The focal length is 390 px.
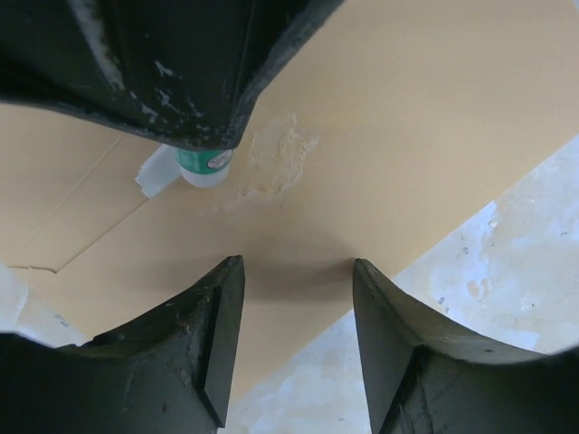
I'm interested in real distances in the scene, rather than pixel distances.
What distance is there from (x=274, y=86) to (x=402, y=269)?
8.4 cm

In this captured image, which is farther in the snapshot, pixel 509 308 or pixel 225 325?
pixel 509 308

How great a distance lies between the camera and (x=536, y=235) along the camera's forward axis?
0.470 feet

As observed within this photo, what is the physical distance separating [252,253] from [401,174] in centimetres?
6.4

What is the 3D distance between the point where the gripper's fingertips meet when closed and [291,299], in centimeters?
1.8

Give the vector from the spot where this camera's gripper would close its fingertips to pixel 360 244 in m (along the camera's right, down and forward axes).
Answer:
(0.025, -0.009, 0.001)

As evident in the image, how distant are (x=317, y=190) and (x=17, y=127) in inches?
4.60

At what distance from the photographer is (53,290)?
168 mm

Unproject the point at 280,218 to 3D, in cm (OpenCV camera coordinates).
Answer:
(-0.3, 0.1, 15.0)

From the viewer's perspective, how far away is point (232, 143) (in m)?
0.091

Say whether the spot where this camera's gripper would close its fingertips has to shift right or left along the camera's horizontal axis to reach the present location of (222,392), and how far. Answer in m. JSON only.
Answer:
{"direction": "left", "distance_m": 0.021}

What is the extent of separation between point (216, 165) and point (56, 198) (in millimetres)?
79

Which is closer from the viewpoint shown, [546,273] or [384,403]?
[384,403]

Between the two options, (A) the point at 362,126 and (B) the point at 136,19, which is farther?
(A) the point at 362,126

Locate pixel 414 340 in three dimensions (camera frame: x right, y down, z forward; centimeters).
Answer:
(2.3, 2.3, 7.3)

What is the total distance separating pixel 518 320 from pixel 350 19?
0.131m

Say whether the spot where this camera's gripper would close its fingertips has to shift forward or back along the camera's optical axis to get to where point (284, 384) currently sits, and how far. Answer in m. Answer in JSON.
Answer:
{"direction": "forward", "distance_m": 0.022}

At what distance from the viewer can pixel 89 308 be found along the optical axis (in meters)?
0.169

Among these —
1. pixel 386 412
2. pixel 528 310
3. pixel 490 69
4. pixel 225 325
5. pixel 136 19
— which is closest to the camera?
pixel 136 19

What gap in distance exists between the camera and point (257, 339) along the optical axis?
16.6 cm

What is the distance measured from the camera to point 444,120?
0.443ft

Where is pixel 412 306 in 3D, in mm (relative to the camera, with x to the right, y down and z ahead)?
(30, 22, 95)

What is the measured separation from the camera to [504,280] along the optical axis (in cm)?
14.9

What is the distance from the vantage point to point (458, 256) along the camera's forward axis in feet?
0.486

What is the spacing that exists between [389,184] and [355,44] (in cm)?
5.0

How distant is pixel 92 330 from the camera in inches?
6.77

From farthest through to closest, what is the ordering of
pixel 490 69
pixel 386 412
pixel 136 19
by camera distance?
pixel 490 69 → pixel 386 412 → pixel 136 19
